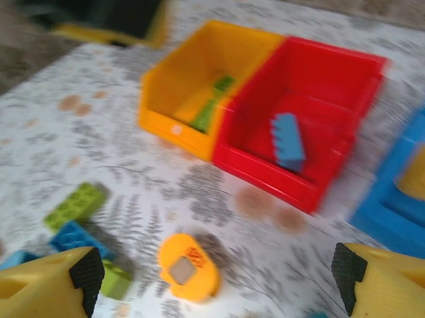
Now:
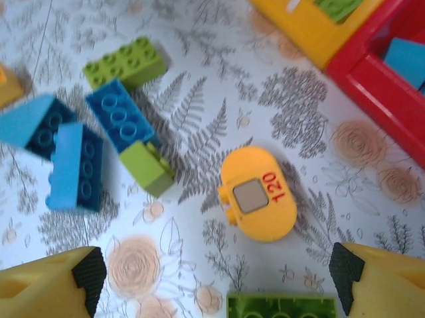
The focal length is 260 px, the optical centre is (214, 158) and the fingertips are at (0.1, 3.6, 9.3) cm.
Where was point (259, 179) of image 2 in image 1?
[184, 256]
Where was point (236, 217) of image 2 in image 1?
[177, 290]
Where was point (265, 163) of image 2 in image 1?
[185, 243]
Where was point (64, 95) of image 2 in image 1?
[31, 245]
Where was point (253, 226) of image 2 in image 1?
[191, 292]
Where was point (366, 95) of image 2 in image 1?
[239, 172]
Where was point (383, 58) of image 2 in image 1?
[243, 148]
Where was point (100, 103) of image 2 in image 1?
[60, 243]
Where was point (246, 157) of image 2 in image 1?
[174, 243]
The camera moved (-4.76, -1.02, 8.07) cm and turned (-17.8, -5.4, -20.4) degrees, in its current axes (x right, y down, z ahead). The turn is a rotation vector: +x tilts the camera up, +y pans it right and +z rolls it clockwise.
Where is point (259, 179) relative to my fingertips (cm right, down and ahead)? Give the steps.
Same point in image 1: (184, 256)
Lens distortion: small
Corrected for the turn = (184, 256) rotated by (17.8, 5.4, 20.4) degrees = (193, 161)
Disparity in x = 193 − 259 = -66 px
Pixels from centre = 193 − 214 = -21 px
Depth = (focal length × move right − pixels from centre × move ahead) ÷ disparity = (260 × (-4.76) − (-21) × 8.07) ÷ (-66) = (-1237.6 − (-169.47)) ÷ (-66) = -1068.13 ÷ (-66) = 16.2 cm
Right of the camera = (x − centre x) × depth ÷ focal length = (259 − 214) × 16.2 ÷ 260 = 2.8 cm
Down from the camera = (y − centre y) × depth ÷ focal length = (179 − 158) × 16.2 ÷ 260 = 1.3 cm
From the fingertips = (right, down, depth) − fingertips = (2.8, 1.3, 16.2) − (0.1, 3.6, 9.3) = (2.7, -2.3, 6.9) cm
Would the fingertips close on that exact spot? no
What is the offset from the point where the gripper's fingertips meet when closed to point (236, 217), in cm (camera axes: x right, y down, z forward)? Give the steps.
Same point in image 1: (177, 290)
Lens distortion: small
Corrected for the turn = (177, 290) rotated by (17.8, 5.4, 20.4) degrees = (178, 186)
Disparity in x = 178 − 236 = -58 px
Pixels from centre = 178 − 214 = -36 px
Depth = (focal length × move right − pixels from centre × move ahead) ÷ disparity = (260 × (-4.76) − (-36) × 8.07) ÷ (-58) = (-1237.6 − (-290.52)) ÷ (-58) = -947.08 ÷ (-58) = 16.3 cm
Right of the camera = (x − centre x) × depth ÷ focal length = (236 − 214) × 16.3 ÷ 260 = 1.4 cm
Down from the camera = (y − centre y) × depth ÷ focal length = (217 − 158) × 16.3 ÷ 260 = 3.7 cm
From the fingertips = (right, down, depth) − fingertips = (1.4, 3.7, 16.3) − (0.1, 3.6, 9.3) = (1.3, 0.1, 7.0) cm
Would the fingertips close on that exact spot? no
